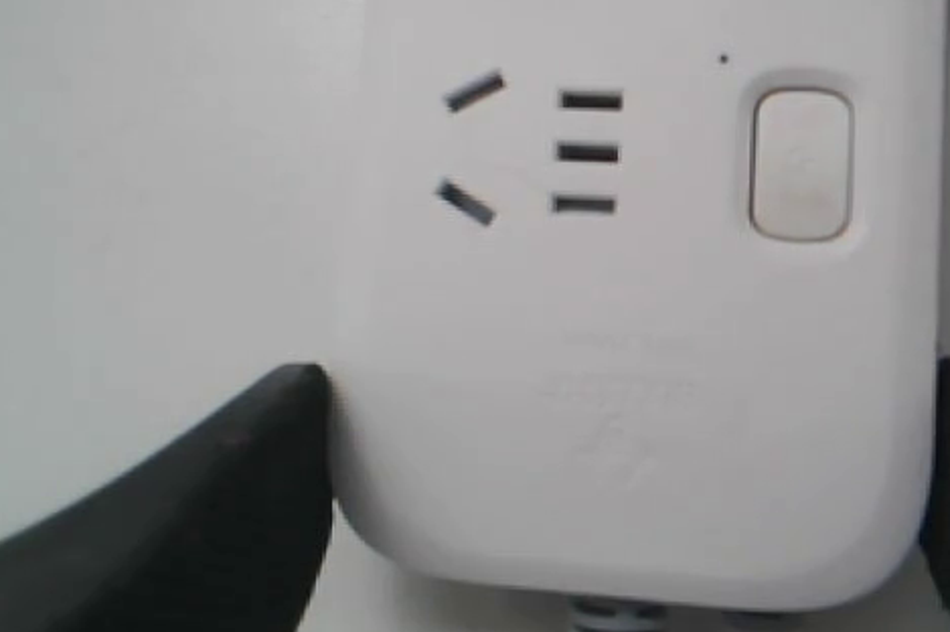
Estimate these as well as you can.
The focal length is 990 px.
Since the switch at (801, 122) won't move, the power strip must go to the right in the image to meet it.
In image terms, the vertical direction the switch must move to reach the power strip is down.
